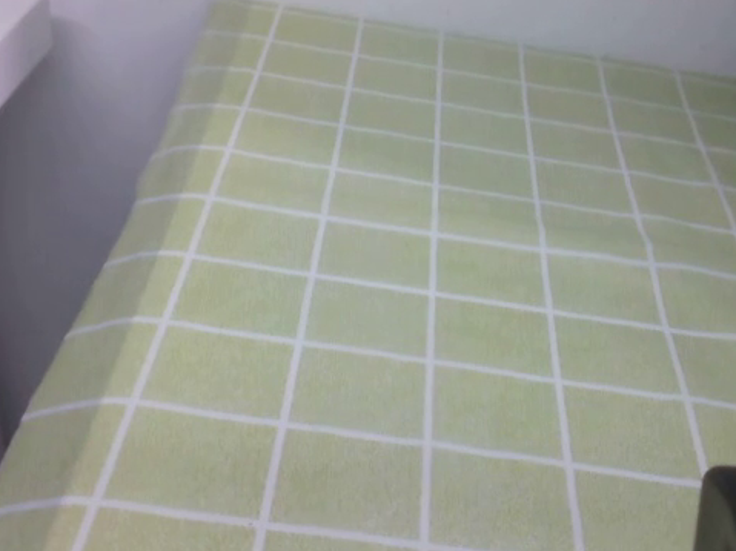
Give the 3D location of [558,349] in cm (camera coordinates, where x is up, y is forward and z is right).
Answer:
(-3.0, 37.0, 7.6)

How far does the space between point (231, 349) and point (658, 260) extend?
20.5 centimetres

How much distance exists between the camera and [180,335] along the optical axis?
0.35 meters

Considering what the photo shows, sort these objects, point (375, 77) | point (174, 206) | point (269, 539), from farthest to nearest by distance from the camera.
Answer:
point (375, 77) → point (174, 206) → point (269, 539)

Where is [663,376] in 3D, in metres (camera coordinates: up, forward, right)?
(-0.040, 0.365, 0.117)

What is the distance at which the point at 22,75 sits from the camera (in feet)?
1.86

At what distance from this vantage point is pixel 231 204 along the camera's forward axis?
1.380 feet

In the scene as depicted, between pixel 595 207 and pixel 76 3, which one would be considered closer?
pixel 595 207

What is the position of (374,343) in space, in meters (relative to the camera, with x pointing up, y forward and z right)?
(-0.026, 0.360, 0.002)

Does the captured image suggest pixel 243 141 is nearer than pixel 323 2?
Yes

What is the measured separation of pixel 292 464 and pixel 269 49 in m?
0.31

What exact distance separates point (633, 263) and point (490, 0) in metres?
0.24

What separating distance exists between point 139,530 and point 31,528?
0.100 ft

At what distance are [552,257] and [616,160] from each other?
0.11 metres

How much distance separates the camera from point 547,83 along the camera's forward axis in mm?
563

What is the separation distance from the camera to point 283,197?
430 millimetres

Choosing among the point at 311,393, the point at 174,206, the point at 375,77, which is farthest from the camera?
the point at 375,77

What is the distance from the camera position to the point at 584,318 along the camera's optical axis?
15.27 inches

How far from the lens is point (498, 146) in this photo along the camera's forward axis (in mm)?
494

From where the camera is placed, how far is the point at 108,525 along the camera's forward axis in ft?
0.92

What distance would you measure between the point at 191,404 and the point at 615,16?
0.40 metres

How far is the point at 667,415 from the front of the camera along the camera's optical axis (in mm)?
348

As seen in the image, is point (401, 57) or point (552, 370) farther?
point (401, 57)
